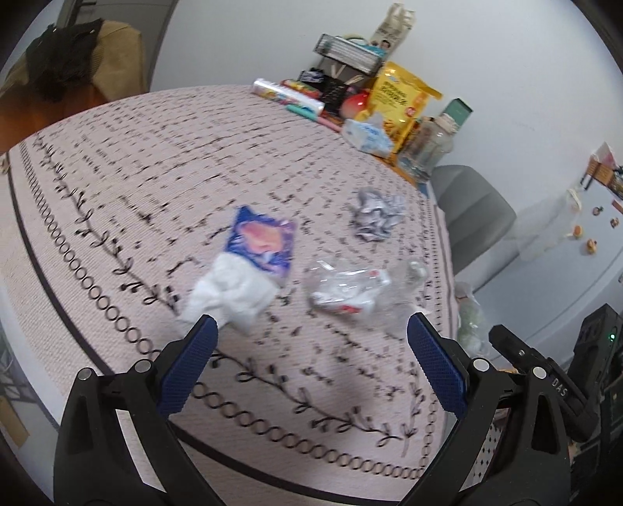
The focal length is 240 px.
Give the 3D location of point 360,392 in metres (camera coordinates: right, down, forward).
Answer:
(0.039, 0.113, 0.162)

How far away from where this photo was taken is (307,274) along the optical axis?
21.8 centimetres

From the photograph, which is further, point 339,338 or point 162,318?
point 339,338

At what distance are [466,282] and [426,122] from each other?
3.328 ft

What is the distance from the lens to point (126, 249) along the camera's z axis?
14.6 cm

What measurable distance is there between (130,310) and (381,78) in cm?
83.4

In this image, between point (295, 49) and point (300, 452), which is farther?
point (295, 49)

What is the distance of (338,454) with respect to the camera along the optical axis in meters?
0.120

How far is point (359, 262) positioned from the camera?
266 millimetres

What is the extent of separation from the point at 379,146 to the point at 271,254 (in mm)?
527

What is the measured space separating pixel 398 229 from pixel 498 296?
42.26 inches

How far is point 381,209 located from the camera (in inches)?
10.91

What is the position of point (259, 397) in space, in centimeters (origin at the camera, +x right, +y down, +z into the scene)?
(-3.3, 9.5, 12.9)

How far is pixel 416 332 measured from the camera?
0.101 meters

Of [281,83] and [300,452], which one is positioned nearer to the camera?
[300,452]

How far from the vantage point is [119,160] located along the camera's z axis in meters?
0.193

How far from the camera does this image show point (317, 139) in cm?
48.2

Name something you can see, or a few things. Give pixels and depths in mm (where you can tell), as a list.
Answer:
- crushed clear plastic bottle [350, 290]
- patterned tablecloth [116, 185]: 172 mm
- crumpled silver wrapper [373, 214]: 279 mm
- crumpled white tissue [229, 295]: 136 mm
